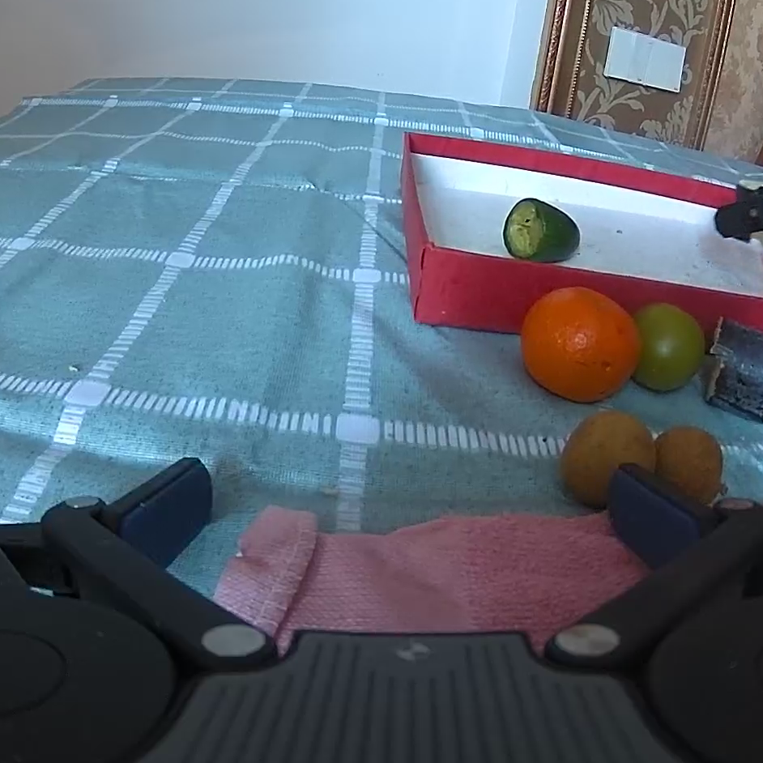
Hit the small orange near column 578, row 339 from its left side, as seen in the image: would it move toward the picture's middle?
no

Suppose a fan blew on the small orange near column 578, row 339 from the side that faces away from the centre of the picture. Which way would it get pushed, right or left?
left

